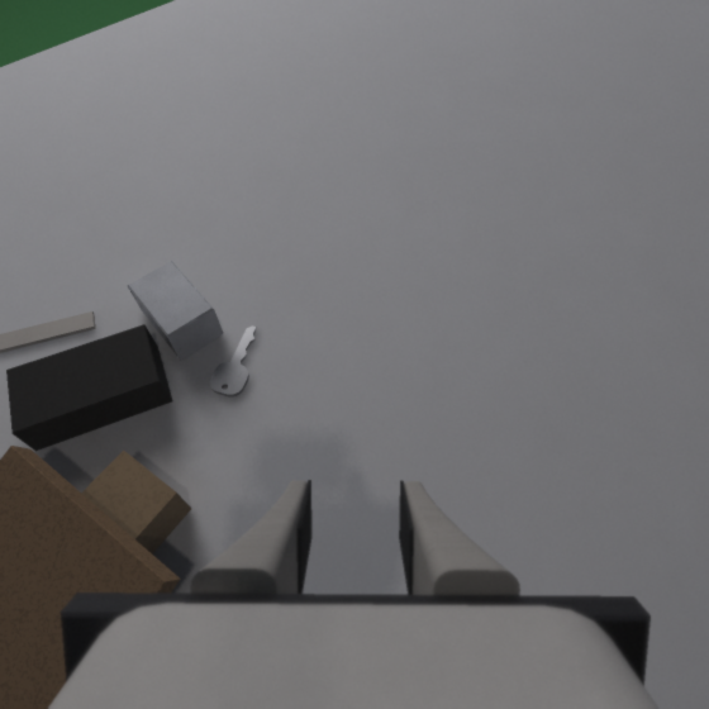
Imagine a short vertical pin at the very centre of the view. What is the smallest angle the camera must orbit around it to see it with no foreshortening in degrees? Approximately 58°.
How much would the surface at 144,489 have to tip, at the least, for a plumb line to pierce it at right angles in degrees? Approximately 0°.
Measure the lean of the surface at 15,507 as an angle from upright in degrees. Approximately 73°.
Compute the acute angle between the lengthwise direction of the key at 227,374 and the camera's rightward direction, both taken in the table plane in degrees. Approximately 73°.
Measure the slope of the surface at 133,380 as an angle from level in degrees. Approximately 0°.
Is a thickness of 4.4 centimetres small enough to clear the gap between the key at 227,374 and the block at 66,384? No.
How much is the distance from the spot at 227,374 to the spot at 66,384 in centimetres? Approximately 9.2 centimetres.
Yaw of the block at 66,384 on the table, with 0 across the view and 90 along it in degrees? Approximately 23°.
